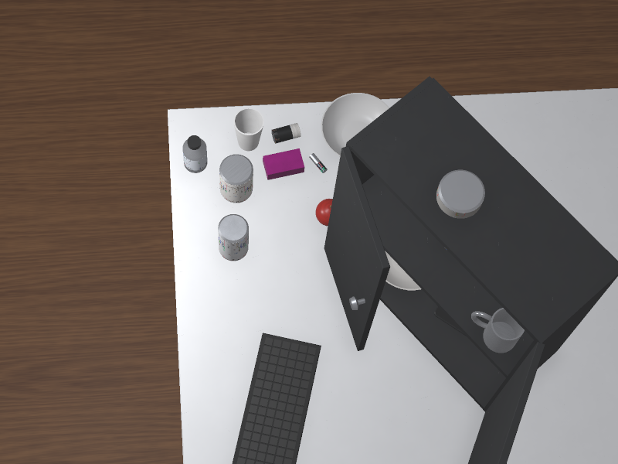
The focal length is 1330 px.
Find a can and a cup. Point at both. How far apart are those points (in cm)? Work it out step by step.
Can: at (235, 178), depth ≈ 288.7 cm
Cup: at (248, 127), depth ≈ 302.6 cm
Offset in the image plane ≈ 12.2 cm
Depth offset = 302.6 - 288.7 = 13.9 cm
Total distance = sqrt(offset in the image plane^2 + depth offset^2) = sqrt(12.2^2 + 13.9^2) = 18.5 cm
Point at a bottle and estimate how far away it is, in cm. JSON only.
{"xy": [195, 154], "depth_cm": 292.6}
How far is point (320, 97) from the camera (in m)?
4.048
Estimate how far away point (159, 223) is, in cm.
387.3
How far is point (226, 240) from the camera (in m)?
2.824
